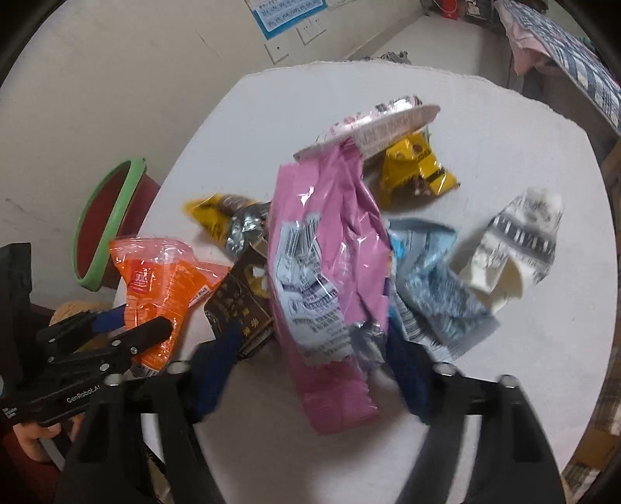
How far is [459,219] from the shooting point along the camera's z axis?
0.468 feet

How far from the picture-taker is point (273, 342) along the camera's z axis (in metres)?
0.16

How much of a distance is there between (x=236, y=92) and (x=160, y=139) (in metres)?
0.32

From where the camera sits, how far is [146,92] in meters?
0.35

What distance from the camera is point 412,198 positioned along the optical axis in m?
0.16

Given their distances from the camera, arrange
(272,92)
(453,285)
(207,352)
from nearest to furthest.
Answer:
(207,352), (453,285), (272,92)

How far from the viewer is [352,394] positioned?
92mm

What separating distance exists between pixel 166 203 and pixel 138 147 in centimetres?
36.1

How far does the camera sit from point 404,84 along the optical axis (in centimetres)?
19.3

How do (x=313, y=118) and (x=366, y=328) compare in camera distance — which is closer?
(x=366, y=328)

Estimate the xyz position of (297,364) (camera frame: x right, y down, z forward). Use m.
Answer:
(-0.006, 0.044, 0.095)

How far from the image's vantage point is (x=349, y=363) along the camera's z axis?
0.300 ft

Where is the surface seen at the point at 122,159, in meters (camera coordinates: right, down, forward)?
(-0.449, -0.241, 0.393)

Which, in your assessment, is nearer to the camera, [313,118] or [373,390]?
[373,390]

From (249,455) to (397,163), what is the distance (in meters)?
0.24

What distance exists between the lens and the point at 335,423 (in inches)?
3.61

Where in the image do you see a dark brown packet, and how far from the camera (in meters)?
(241, 310), 0.145 meters

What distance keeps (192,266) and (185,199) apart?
107 millimetres

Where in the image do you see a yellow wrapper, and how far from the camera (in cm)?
(217, 221), 16.7 cm

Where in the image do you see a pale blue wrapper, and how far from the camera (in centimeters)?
(434, 287), 11.1 centimeters

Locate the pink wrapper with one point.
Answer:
(330,271)
